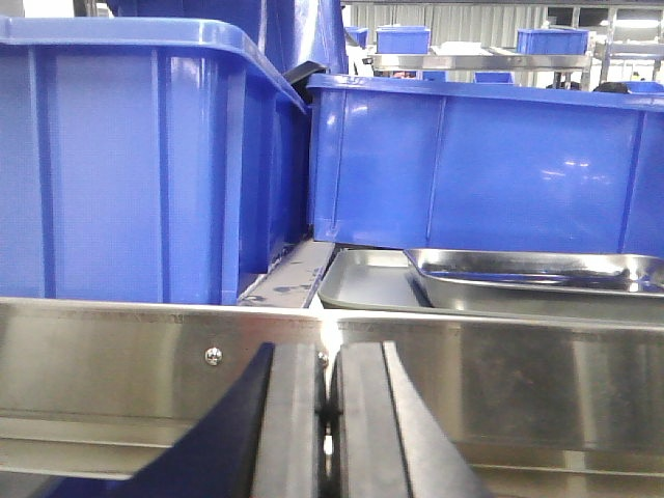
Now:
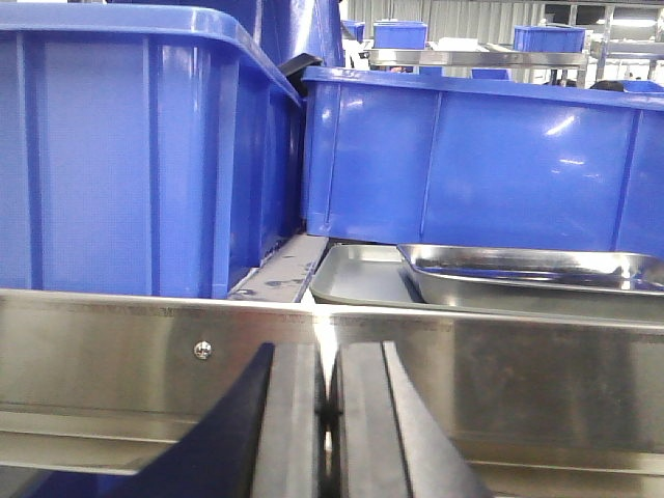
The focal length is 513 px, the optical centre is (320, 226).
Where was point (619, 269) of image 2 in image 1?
[627, 271]
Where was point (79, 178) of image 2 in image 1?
[90, 188]
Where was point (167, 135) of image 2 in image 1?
[176, 144]
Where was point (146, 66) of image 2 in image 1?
[155, 78]
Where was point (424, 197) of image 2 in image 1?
[430, 202]
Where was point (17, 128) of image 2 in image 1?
[29, 139]
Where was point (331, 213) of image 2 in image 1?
[337, 218]
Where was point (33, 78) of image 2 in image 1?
[45, 90]
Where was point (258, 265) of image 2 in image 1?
[266, 271]
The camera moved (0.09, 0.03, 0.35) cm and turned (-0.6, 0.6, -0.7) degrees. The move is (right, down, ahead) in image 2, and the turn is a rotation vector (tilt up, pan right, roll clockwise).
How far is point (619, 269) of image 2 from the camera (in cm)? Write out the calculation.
Match in image 1: (627, 271)
Lens distortion: small
Without the rotation = (627, 271) rotated by (0.6, -0.6, 0.7) degrees = (619, 269)
Disparity in x = 619 − 619 = 0 px, too small to triangulate
Estimated depth ≈ 51.1 cm
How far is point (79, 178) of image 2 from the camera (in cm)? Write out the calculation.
Match in image 1: (90, 188)
Lens distortion: small
Without the rotation = (90, 188) rotated by (0.6, -0.6, 0.7) degrees = (84, 180)
Disparity in x = 84 − 79 = 5 px, too small to triangulate
Estimated depth ≈ 27.2 cm
